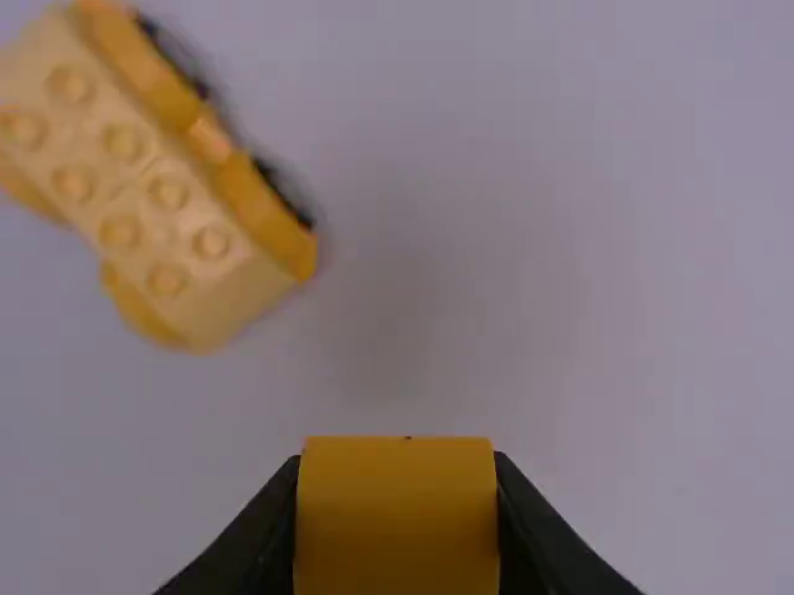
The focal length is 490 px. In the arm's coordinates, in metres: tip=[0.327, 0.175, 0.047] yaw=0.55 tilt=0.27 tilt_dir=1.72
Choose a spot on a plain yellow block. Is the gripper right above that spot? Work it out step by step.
Plain yellow block: pixel (397, 522)
Spot straight below the gripper: (402, 481)
Gap right in the image ≈ -0.002 m
Gap up in the image ≈ 0.004 m
Image right, in the arm's axes = (cos(yaw), sin(yaw)) = (cos(0.55), sin(0.55)) = (0.853, 0.523)
Image up, in the arm's axes = (-sin(yaw), cos(yaw)) = (-0.523, 0.853)
Move = gap right × image right + gap up × image up = -0.002 × (0.853, 0.523) + 0.004 × (-0.523, 0.853) = (-0.004, 0.002) m
Goal = tip + move = (0.327, 0.175) + (-0.004, 0.002) = (0.323, 0.177) m
Distance to move = √((-0.004)² + 0.002²) = 0.004 m
Lined up (within 0.02 m)? 0.004 < 0.02, so yes
